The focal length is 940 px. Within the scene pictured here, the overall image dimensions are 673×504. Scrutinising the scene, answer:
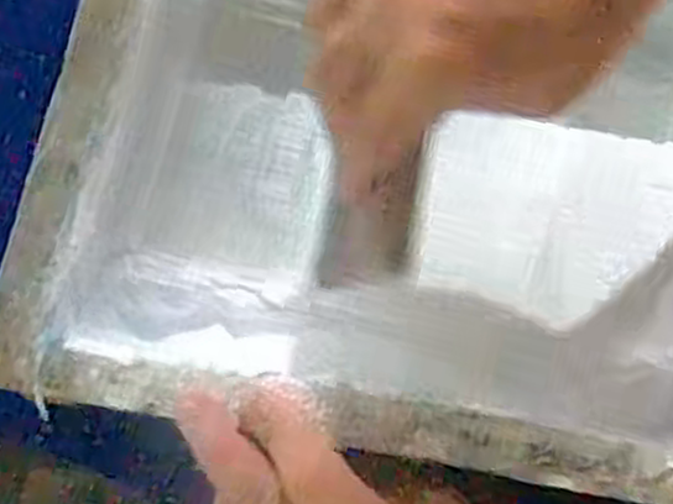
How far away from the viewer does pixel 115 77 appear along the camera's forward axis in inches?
17.16

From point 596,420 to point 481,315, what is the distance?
2.70 inches

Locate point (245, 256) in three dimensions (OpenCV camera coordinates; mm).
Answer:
(-41, 1, 442)

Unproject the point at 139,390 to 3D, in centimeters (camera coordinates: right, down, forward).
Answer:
(-8.0, 5.6, 39.8)

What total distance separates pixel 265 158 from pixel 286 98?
32 millimetres

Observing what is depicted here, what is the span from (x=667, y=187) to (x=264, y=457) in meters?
0.22

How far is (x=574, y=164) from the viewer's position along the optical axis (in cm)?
43.9

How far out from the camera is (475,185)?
442 millimetres

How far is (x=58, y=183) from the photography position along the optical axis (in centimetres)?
42.2

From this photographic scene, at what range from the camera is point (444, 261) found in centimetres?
43.4

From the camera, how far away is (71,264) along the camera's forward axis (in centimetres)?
41.5

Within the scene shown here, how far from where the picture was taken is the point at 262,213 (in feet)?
1.47

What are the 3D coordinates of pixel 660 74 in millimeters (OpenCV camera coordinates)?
(161, -88, 449)

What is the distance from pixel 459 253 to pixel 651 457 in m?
0.12

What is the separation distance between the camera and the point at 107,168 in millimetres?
430

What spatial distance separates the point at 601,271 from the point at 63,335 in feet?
0.78

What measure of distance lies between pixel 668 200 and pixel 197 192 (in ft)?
0.72

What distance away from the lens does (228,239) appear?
0.44 metres
